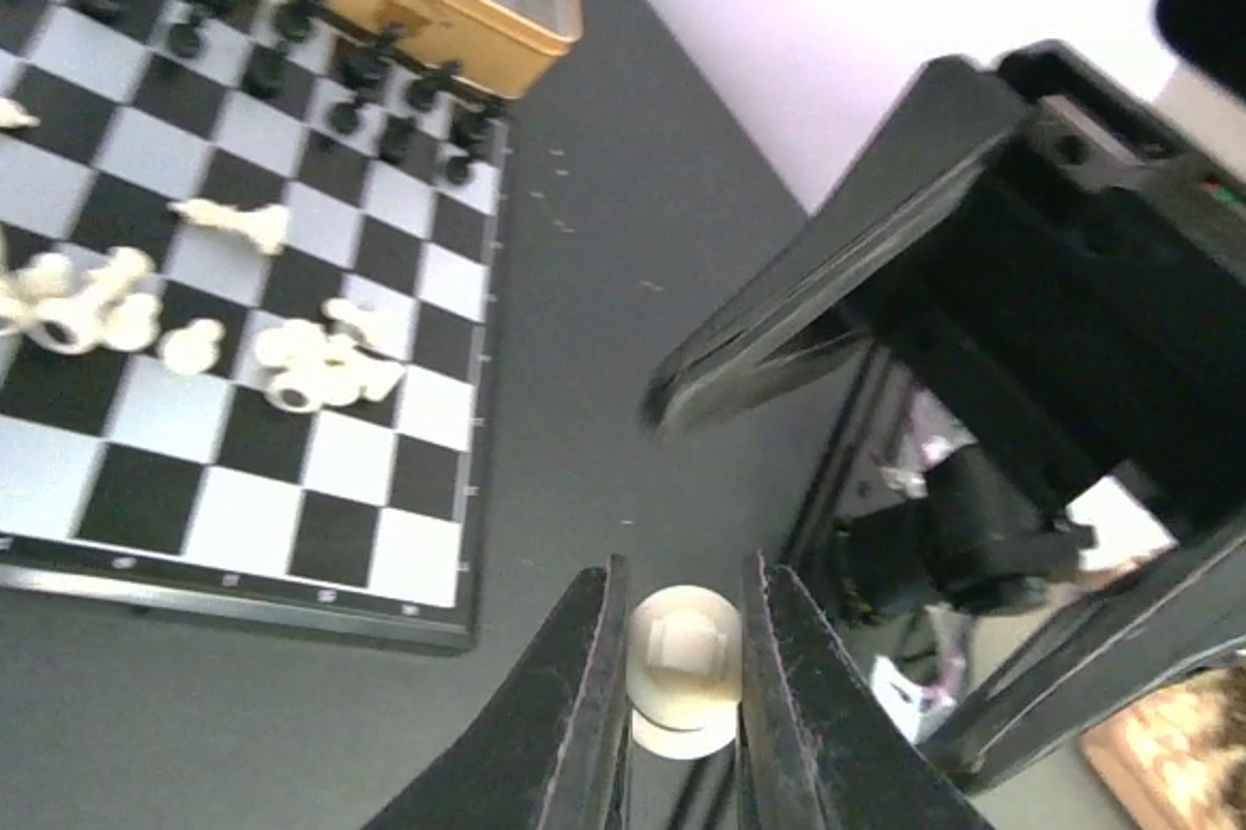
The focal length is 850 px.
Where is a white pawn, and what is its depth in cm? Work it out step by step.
Location: (134, 320)
Endpoints: (131, 294), (131, 350)
Apparent size = 350 - 294 = 56 px
True size ≈ 1.8 cm
Depth = focal length * true size / apparent size = 850 * 1.8 / 56 = 27.3 cm
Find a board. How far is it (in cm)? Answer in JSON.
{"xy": [153, 487], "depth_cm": 26.5}
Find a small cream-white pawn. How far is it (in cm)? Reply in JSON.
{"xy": [191, 352], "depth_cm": 28.6}
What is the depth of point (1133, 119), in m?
0.149
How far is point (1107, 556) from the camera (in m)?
0.414
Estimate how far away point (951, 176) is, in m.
0.135
